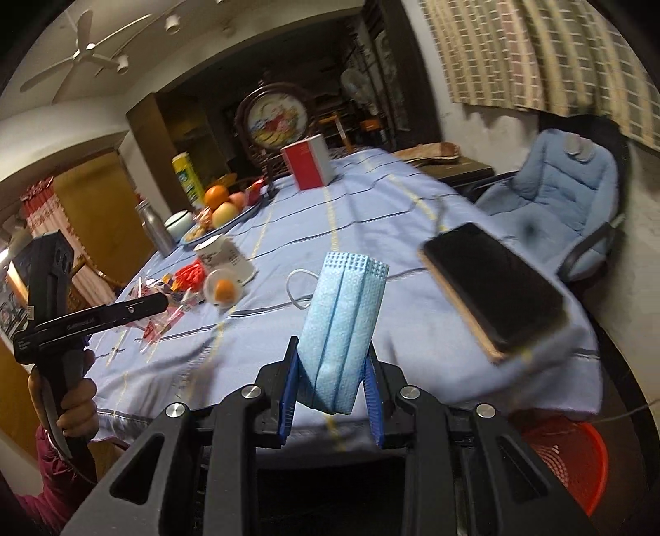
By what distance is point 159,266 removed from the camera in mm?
676

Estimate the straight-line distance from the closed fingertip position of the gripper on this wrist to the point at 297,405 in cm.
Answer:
8.6

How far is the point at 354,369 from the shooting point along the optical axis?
0.341 ft

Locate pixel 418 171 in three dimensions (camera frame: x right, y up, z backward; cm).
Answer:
(19.9, 25.1, -51.9)

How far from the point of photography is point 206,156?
2.700 meters

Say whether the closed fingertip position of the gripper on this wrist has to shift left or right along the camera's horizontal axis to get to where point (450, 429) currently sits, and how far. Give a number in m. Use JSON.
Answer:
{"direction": "right", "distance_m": 0.035}

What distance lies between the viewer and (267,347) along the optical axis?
0.254 m

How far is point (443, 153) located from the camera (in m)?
1.294

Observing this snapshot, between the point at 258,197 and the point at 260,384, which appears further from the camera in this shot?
the point at 258,197

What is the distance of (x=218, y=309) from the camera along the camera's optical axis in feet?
1.139

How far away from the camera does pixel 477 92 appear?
32.46 inches

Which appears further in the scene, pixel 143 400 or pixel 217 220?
pixel 217 220

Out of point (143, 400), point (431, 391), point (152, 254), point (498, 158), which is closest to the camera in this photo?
point (431, 391)

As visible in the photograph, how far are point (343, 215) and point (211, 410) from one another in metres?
0.431

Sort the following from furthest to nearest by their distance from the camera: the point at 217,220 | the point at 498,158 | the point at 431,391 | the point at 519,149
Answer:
the point at 498,158 → the point at 519,149 → the point at 217,220 → the point at 431,391

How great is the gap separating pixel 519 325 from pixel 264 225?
0.545 meters

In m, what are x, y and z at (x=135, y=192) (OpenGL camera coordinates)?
(-2.172, 0.981, -2.055)

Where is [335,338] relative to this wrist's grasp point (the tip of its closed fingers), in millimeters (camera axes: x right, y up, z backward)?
(0, 12, 23)

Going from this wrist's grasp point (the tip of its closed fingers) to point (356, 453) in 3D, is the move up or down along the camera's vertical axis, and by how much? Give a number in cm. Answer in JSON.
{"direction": "down", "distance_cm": 10.2}

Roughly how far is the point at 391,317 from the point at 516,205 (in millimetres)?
925

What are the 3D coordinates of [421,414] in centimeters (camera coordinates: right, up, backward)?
(2.6, -3.9, -6.4)

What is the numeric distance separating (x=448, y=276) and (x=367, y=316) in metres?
0.150

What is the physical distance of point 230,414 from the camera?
63 millimetres

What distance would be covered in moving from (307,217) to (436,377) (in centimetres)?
42.6

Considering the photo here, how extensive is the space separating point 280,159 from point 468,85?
1037mm

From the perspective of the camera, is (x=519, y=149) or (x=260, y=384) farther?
(x=519, y=149)

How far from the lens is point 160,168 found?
2026 mm
